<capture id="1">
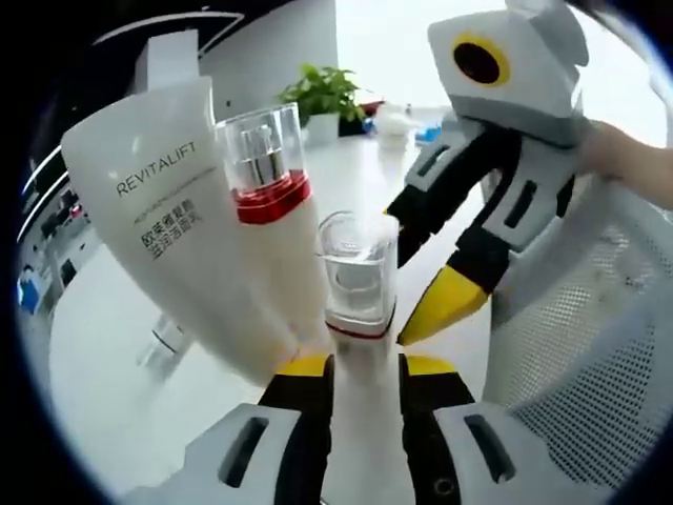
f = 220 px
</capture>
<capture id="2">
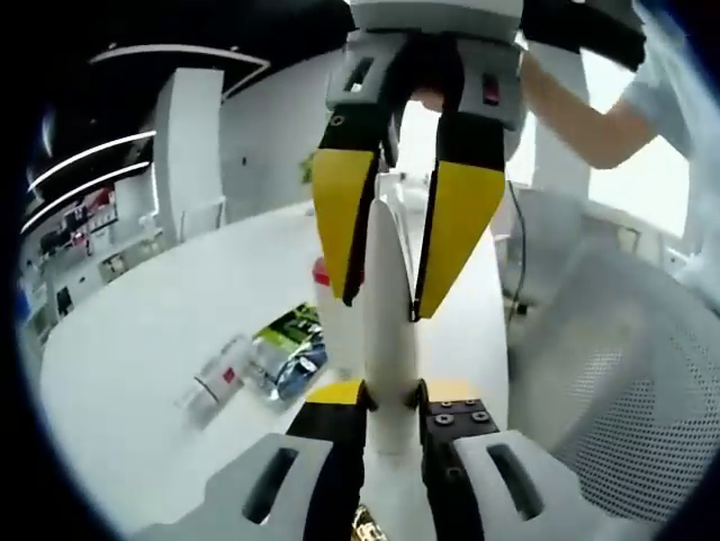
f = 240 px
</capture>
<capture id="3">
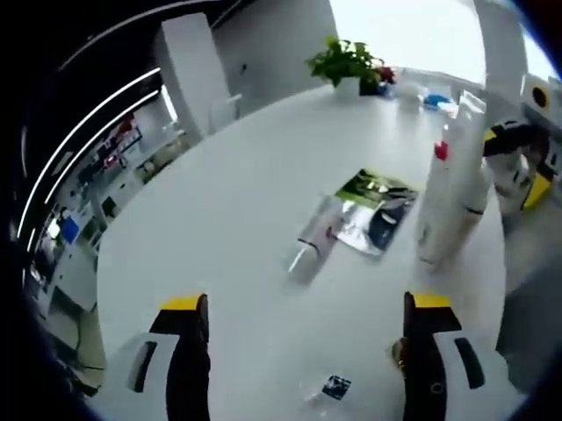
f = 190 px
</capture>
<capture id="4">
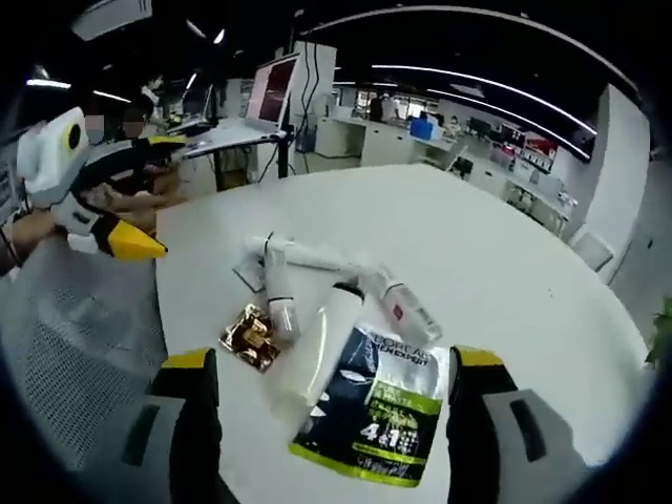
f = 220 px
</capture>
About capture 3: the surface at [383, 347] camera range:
0.13 m
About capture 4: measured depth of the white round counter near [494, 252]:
0.39 m
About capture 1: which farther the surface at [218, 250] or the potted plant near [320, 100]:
the potted plant near [320, 100]
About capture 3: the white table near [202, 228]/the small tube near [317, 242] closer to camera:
the small tube
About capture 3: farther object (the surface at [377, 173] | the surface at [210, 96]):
the surface at [210, 96]
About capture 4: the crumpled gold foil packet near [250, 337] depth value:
0.21 m
